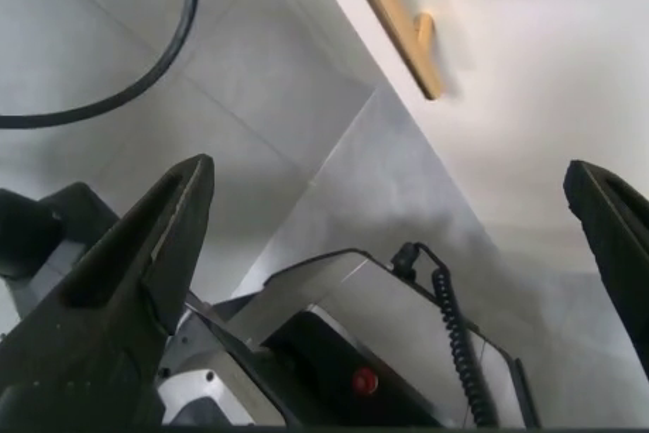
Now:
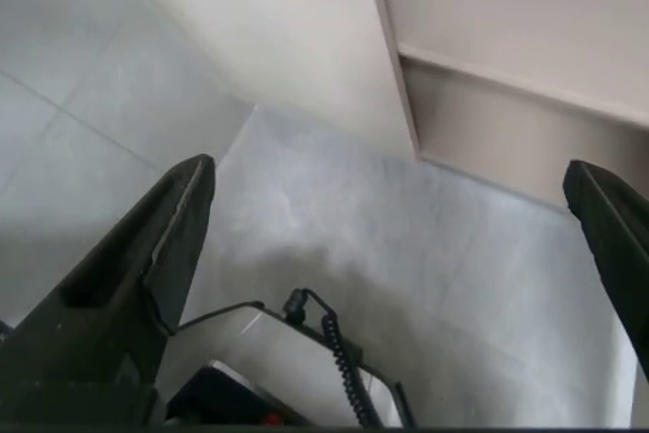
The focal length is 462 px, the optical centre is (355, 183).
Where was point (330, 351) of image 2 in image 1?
[438, 307]
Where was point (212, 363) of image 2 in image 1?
[311, 307]
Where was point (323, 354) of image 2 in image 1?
[430, 310]
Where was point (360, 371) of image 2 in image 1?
[472, 335]
